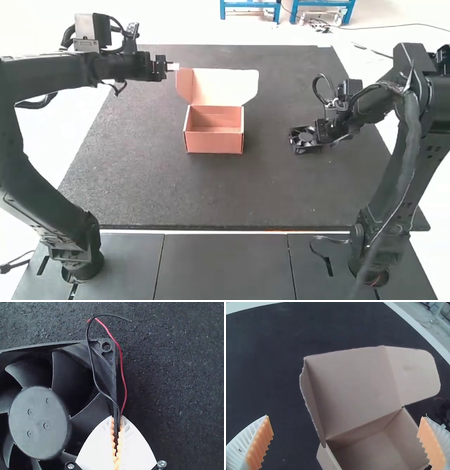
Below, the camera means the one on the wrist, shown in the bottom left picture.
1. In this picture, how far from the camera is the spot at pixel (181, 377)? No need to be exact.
The spot at pixel (181, 377) sits about 142 mm away.
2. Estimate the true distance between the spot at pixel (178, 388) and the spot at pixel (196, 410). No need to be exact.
It's about 24 mm.
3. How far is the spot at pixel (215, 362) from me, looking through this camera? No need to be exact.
I'd estimate 143 mm.
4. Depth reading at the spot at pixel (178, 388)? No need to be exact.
That's 141 mm.
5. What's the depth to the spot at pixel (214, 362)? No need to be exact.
Depth: 143 mm.
